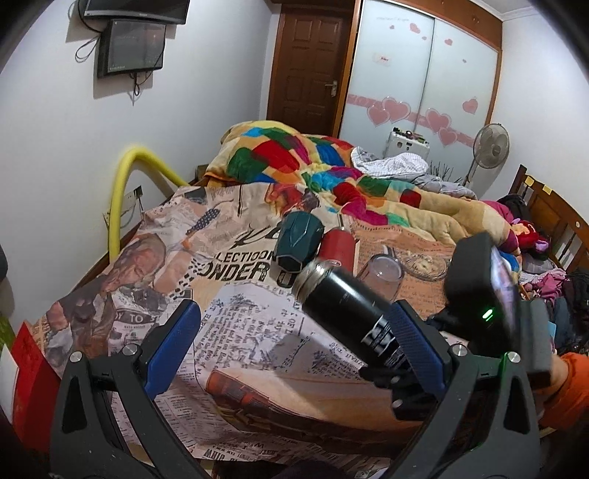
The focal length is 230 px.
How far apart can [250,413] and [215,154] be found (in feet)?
6.539

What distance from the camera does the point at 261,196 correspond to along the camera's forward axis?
2.100ft

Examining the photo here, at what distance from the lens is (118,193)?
0.844m

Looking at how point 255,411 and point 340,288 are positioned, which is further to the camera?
point 255,411

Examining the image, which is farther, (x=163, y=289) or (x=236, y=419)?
(x=163, y=289)

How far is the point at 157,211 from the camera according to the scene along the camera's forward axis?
54.5 centimetres

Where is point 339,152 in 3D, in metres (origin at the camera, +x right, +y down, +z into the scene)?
(0.217, -0.409, 1.026)

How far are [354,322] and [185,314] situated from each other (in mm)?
123

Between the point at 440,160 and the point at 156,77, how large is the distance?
242.2 cm

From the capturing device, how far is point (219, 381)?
0.706 feet

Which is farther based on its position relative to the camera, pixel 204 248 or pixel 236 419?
pixel 204 248

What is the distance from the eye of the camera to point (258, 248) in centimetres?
41.2

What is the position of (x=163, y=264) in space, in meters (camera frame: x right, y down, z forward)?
(-0.260, 0.052, 0.393)

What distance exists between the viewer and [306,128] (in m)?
2.568

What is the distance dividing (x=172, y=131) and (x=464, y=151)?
8.327 feet

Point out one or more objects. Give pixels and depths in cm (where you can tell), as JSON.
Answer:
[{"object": "red cup", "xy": [339, 245], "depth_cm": 33.9}, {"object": "newspaper-print sheet", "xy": [239, 324], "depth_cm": 27.9}, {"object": "clear glass", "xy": [383, 275]}, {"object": "green cup", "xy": [298, 247], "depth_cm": 33.6}]

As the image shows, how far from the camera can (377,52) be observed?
1423 mm

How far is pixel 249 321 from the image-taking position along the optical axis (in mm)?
286
